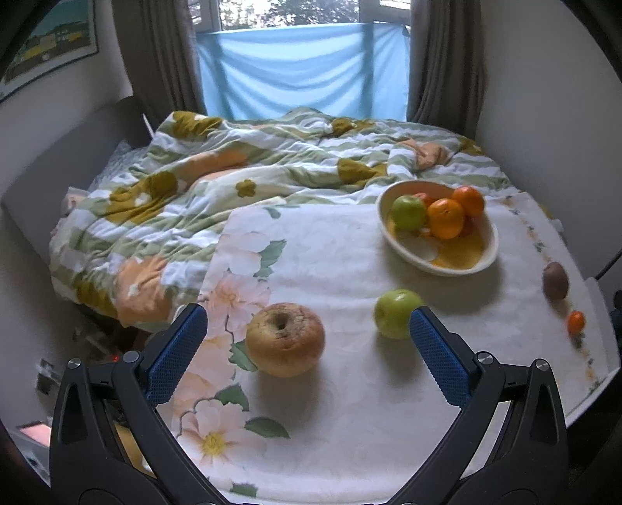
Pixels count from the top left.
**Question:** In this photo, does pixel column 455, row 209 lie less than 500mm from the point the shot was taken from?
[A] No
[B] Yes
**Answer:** [B]

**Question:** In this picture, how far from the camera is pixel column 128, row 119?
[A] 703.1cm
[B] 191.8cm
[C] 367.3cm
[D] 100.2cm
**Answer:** [D]

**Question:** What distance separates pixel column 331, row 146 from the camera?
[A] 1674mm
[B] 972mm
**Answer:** [B]

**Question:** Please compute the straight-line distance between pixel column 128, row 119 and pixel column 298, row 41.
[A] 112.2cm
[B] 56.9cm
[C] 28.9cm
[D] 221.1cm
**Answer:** [A]

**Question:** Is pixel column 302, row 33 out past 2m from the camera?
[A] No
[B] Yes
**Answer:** [A]

